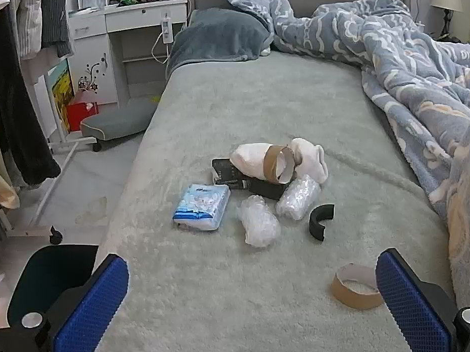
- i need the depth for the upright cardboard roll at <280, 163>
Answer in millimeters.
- 395 millimeters
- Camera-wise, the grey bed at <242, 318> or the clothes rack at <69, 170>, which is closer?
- The grey bed
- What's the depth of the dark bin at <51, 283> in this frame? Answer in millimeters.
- 540 millimeters
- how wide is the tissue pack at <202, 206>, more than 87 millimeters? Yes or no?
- No
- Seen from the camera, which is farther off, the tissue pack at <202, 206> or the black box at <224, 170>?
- The black box
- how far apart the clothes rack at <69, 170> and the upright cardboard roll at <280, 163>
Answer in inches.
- 49.9 inches
